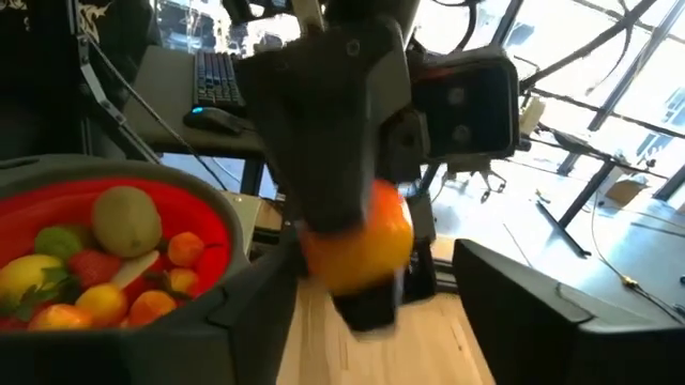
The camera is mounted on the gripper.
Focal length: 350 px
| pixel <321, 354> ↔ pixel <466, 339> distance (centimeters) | 26 |
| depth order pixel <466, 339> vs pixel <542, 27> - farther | pixel <542, 27> |
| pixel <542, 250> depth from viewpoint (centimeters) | 268 |
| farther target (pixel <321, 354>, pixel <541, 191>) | pixel <541, 191> |
